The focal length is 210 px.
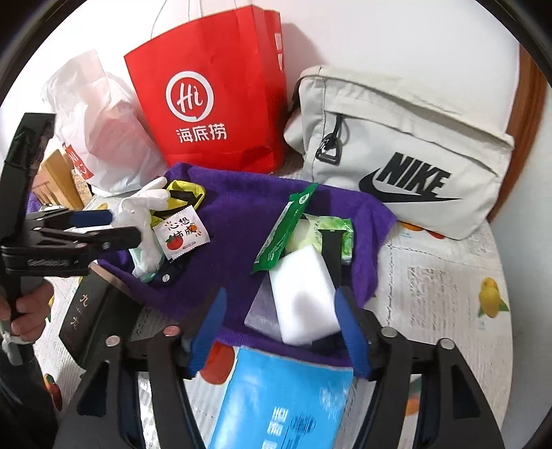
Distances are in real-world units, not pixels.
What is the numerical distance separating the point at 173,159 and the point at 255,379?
382mm

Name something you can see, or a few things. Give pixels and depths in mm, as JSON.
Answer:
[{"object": "sponge", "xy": [304, 294], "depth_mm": 168}]

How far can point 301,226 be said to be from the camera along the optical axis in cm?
23.8

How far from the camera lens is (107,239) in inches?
4.75

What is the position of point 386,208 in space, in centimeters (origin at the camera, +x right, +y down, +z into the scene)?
(13.0, -3.2, 23.6)

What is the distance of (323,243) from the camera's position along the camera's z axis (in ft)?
0.74

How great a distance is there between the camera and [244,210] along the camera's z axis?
29.8 centimetres

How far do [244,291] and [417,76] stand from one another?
434mm

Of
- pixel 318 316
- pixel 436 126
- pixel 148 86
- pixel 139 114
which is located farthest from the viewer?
pixel 139 114

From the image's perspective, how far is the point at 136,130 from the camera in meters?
0.31

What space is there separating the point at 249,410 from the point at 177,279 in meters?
0.18

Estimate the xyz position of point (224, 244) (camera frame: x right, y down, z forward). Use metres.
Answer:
(-0.072, 0.012, 0.265)

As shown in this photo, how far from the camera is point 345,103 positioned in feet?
0.68

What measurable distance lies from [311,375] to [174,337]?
10.1 cm

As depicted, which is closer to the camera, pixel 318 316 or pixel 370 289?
pixel 318 316

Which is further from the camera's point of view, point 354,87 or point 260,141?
point 260,141

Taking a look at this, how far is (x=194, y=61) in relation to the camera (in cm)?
19.5

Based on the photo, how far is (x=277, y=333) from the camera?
186 mm
